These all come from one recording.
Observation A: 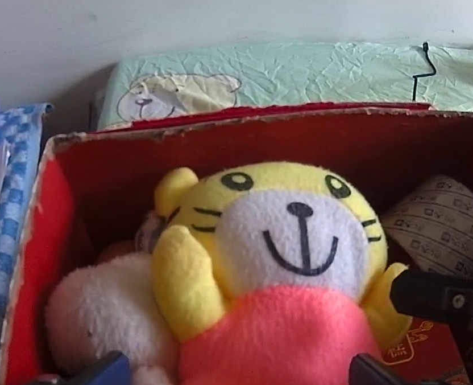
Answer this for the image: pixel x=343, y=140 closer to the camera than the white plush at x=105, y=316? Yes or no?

no

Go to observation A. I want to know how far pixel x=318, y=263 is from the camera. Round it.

The distance from the camera to pixel x=318, y=263 is 18 cm.

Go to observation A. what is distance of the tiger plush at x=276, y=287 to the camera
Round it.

In camera coordinates, the tiger plush at x=276, y=287 has a depth of 18 cm.

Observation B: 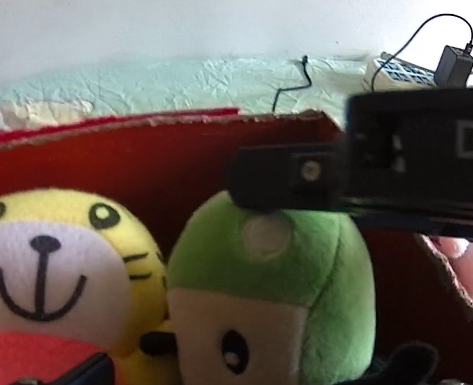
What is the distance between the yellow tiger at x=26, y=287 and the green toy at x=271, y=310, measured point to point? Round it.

Taking depth into account, the yellow tiger at x=26, y=287 and the green toy at x=271, y=310 are 9 cm apart.

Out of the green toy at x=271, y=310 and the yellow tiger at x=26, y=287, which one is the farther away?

Of the two, the green toy at x=271, y=310 and the yellow tiger at x=26, y=287, the farther is the yellow tiger.

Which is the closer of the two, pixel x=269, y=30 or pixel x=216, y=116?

Between pixel x=269, y=30 and pixel x=216, y=116, the one that comes first in depth is pixel x=216, y=116.

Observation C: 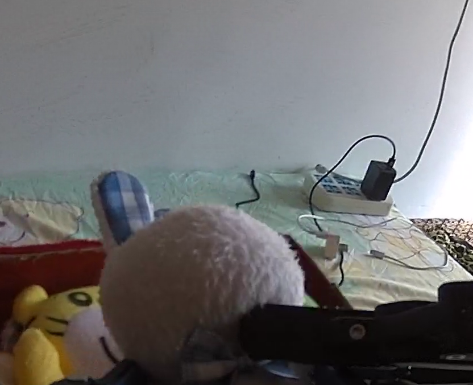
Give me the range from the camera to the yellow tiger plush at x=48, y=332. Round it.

The range from the camera to the yellow tiger plush at x=48, y=332 is 22 cm.

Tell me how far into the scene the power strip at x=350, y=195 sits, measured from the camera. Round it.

Relative to the camera, the power strip at x=350, y=195 sits at a depth of 74 cm.

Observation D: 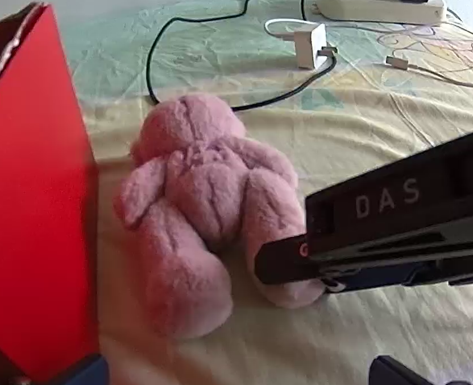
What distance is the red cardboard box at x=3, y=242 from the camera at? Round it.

The red cardboard box at x=3, y=242 sits 12 cm from the camera.

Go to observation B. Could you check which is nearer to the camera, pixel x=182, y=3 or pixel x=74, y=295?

Between pixel x=182, y=3 and pixel x=74, y=295, the lens is nearest to pixel x=74, y=295.

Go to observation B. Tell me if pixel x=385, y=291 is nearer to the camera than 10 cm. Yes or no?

no

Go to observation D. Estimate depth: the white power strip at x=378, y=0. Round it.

From where the picture was taken, the white power strip at x=378, y=0 is about 46 cm away.

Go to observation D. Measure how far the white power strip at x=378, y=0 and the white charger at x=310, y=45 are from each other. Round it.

A string stretched from the white power strip at x=378, y=0 to the white charger at x=310, y=45 would measure 18 cm.

